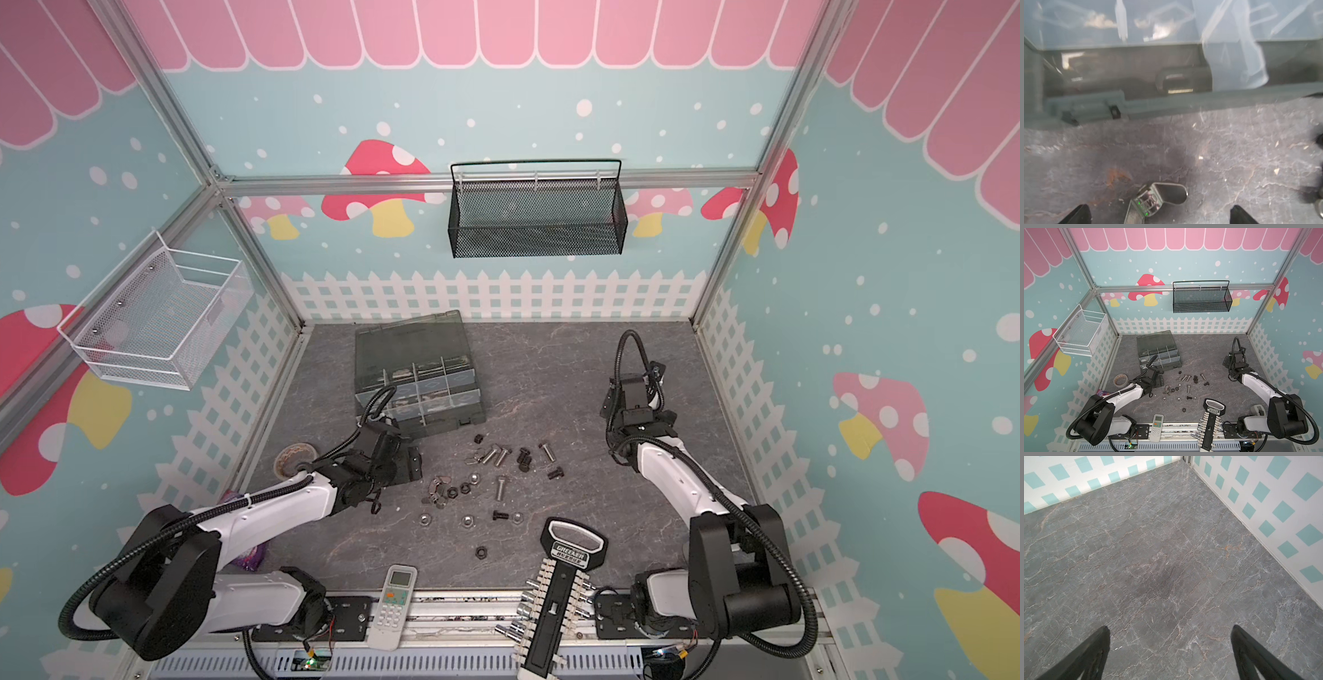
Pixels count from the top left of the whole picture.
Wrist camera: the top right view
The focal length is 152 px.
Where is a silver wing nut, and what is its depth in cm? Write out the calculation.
Position in the image: (1155, 201)
Edge pixels: (1123, 222), (1178, 183)
Span in pixels = √((1178 - 1123)² + (222 - 183)²) = 67 px
Actual span ≈ 5.2 cm
Depth = focal length · actual span / span in pixels = 152 · 5.2 / 67 = 11.8 cm
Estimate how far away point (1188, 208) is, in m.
0.128
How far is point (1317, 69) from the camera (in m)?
0.164
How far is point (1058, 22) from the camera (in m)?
0.100
